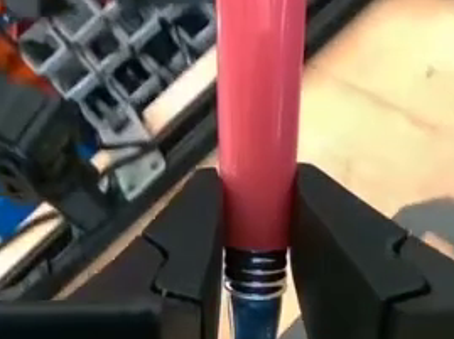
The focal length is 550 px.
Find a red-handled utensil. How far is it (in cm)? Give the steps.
Pixel: (259, 7)
Edge pixels: (218, 91), (299, 91)
Apparent size = 299 − 218 = 81 px
Actual size ≈ 1.3 cm
Distance = focal length × actual size / apparent size = 550 × 1.3 / 81 = 8.8 cm
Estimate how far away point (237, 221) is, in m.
0.09
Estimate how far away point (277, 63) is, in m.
0.08
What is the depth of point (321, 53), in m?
0.52
